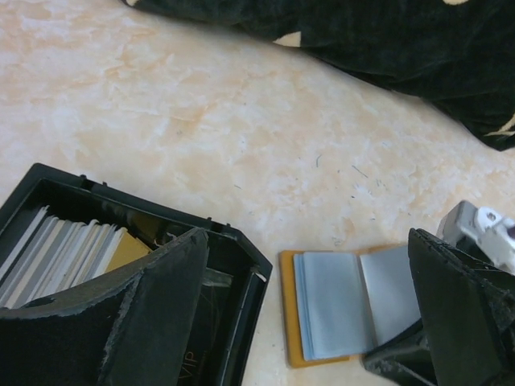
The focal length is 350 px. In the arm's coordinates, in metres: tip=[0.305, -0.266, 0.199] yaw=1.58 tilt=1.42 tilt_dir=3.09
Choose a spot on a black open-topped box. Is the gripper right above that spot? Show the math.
Black open-topped box: at (209, 311)
Going straight down, the gripper lands at: (243, 308)
Gap right in the image ≈ -0.021 m
Gap up in the image ≈ 0.005 m
Image right, in the arm's axes = (cos(yaw), sin(yaw)) = (cos(1.58), sin(1.58)) = (-0.009, 1.000)
Image up, in the arm's axes = (-sin(yaw), cos(yaw)) = (-1.000, -0.009)
Move = gap right * image right + gap up * image up = -0.021 * (-0.009, 1.000) + 0.005 * (-1.000, -0.009) = (-0.005, -0.021) m
Goal = tip + move = (0.305, -0.266) + (-0.005, -0.021) = (0.300, -0.287) m
Length of the move = sqrt((-0.005)^2 + (-0.021)^2) = 0.022 m
Lined up (within 0.02 m)? 0.022 >= 0.02, so no
